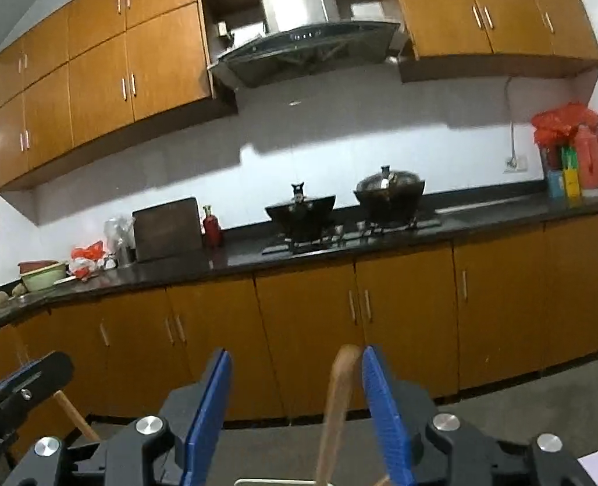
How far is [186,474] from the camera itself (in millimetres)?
69

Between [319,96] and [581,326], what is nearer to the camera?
[581,326]

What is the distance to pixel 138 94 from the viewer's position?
1518 millimetres

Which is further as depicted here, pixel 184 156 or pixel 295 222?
pixel 184 156

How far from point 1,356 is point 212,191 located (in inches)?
55.25

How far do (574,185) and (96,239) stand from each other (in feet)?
9.26

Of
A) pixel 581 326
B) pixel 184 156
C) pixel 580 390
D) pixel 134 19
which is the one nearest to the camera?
pixel 580 390

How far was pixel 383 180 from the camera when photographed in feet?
4.91

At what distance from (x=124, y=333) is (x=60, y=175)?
132.0cm

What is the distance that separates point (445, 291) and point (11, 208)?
2.64 meters

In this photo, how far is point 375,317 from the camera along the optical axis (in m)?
1.34

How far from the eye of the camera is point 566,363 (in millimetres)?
1317

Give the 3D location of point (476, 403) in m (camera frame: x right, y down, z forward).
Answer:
(0.779, 0.689, 1.316)

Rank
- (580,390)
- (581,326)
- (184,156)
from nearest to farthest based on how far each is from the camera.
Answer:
(580,390)
(581,326)
(184,156)

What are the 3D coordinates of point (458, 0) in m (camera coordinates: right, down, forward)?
(0.748, -1.162, 1.286)

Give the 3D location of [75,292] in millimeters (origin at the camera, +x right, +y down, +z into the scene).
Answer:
(-1084, 225, 1487)

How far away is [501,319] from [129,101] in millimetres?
1963

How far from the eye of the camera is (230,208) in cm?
193.1

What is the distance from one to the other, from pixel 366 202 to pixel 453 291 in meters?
0.54

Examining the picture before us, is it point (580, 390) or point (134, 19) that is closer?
point (580, 390)

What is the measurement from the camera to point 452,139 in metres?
1.75

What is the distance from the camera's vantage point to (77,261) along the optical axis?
193.1cm

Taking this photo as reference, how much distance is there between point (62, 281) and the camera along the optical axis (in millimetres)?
1817
